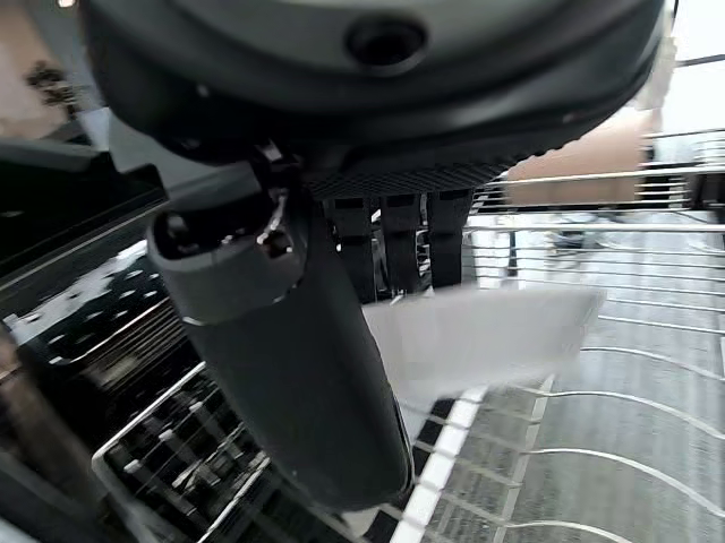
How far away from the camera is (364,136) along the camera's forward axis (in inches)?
1.89

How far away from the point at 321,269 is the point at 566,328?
110 mm

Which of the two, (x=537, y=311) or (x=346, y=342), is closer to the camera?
(x=346, y=342)

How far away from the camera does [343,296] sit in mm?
67

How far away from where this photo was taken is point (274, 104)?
43mm

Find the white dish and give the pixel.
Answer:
(486,335)

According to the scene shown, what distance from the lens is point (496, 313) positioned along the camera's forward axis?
12.3 cm

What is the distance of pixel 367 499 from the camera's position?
0.279 feet

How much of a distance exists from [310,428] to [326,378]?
0.50 inches

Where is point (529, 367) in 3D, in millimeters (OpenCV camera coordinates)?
(67, 33, 135)

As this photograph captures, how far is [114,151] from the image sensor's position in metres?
0.050

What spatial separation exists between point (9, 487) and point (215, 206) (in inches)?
7.37

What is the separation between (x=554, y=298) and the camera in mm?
121

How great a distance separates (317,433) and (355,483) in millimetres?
21

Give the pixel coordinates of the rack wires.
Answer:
(612, 372)

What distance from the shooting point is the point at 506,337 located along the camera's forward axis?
0.419 feet

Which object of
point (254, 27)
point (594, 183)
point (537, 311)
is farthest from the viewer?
point (594, 183)

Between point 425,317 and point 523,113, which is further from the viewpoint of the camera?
point 425,317

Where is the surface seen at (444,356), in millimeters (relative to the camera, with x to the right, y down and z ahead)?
(32, 29, 132)
